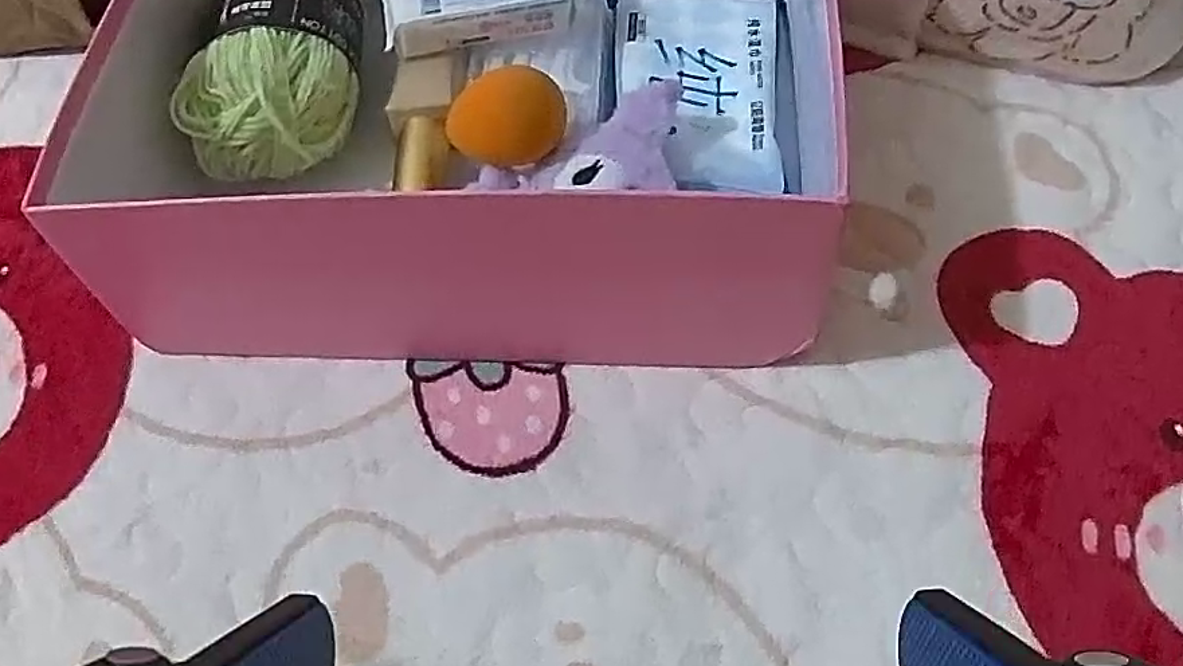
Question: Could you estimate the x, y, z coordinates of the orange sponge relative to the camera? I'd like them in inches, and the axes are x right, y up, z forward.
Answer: (-1.6, 4.0, 14.6)

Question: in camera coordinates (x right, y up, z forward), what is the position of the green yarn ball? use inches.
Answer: (-5.6, 4.5, 15.0)

